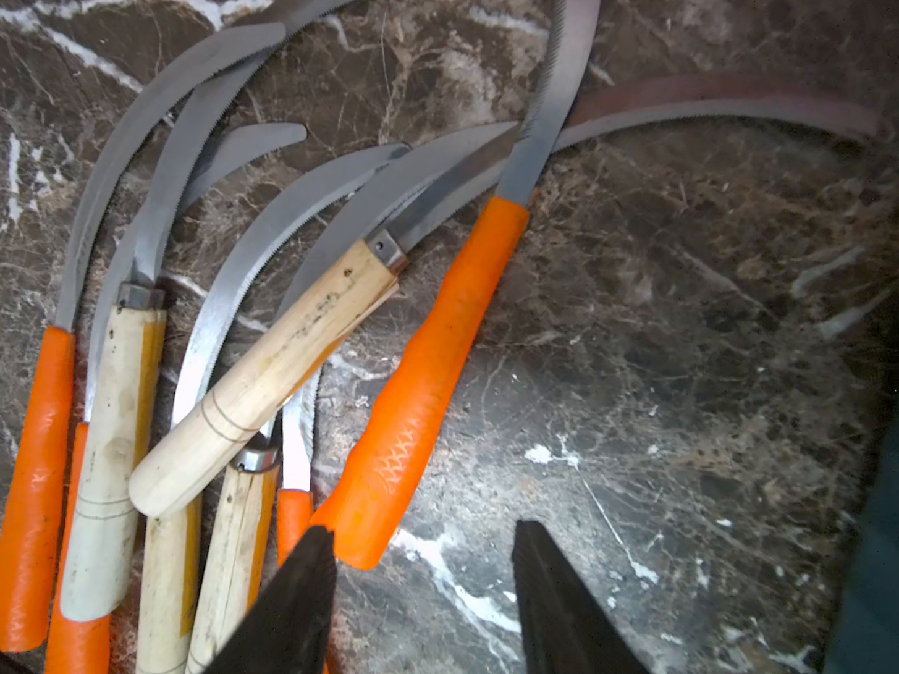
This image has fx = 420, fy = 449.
gripper needs to back off from the orange-handled sickle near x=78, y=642 — up or down in the frame? Up
Is the orange-handled sickle over to the right of my hand? No
Which direction should the gripper move sideways to line up with the orange handle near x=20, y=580? Left
Hey, if I want the gripper to keep clear of the orange handle, should it head down or up in the picture? Up
